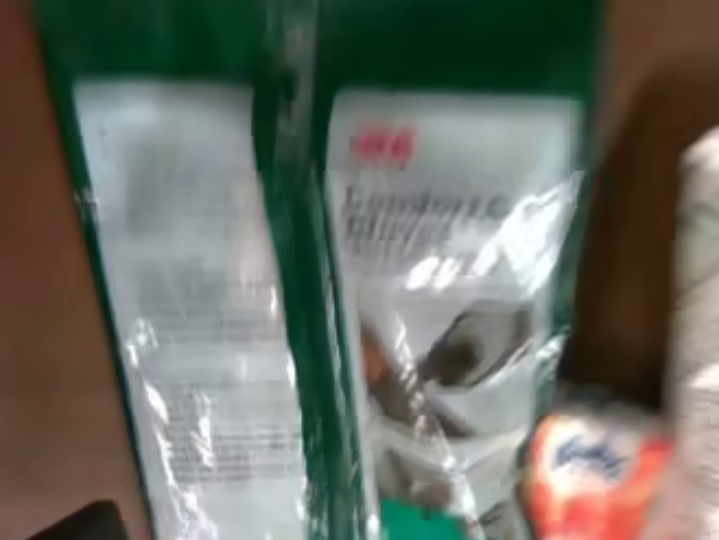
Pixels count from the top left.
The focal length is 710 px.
Depth reading at the packet at pixel column 333, row 285 in inches? Just the number.
7.4
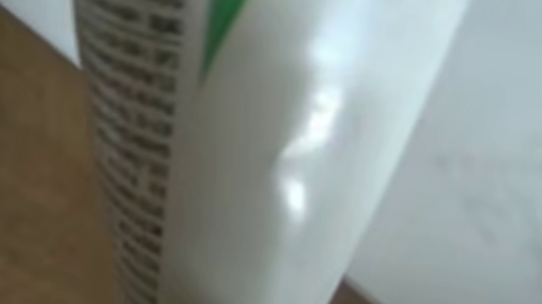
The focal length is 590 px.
Depth reading at the spot at pixel column 301, row 58 in inches? Just the number.
2.0
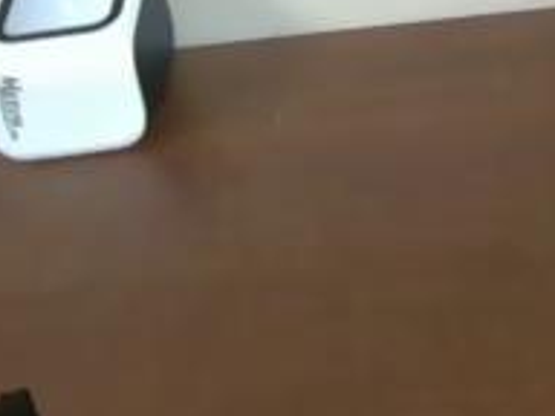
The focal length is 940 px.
Depth reading at the spot at pixel column 466, row 255 in inches? Just the number.
15.9
